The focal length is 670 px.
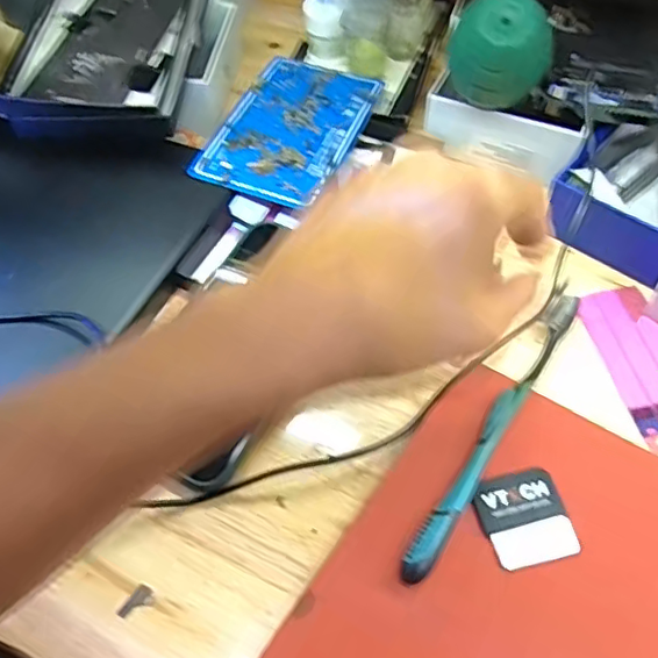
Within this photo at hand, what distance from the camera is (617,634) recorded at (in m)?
0.278

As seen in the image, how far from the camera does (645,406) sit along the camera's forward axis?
13.89 inches

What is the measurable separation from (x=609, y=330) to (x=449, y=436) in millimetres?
120

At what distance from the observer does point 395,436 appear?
0.347 meters

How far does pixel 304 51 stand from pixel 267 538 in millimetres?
382

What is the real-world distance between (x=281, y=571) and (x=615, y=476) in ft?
0.546

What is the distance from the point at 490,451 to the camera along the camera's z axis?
32.6cm

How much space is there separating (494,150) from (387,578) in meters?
0.291

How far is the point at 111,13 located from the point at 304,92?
0.483ft

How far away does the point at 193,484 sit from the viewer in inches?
12.98

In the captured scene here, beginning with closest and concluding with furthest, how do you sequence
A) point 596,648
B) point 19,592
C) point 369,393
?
point 19,592, point 596,648, point 369,393

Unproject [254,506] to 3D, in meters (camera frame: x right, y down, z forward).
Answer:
(-0.037, 0.087, 0.329)

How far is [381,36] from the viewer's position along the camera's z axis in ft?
1.631

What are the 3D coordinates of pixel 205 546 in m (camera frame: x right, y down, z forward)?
(-0.059, 0.103, 0.319)

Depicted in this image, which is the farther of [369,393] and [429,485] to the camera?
[369,393]

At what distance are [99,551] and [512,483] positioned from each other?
200mm

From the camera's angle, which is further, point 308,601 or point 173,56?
point 173,56

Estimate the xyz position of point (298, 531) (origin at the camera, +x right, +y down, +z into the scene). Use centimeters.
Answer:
(-1.5, 9.7, 32.3)

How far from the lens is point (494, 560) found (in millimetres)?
304

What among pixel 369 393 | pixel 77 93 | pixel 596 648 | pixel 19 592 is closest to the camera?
pixel 19 592

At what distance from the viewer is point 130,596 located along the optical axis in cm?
30.8

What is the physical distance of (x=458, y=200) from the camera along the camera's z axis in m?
0.214

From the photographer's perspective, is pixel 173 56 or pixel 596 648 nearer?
pixel 596 648
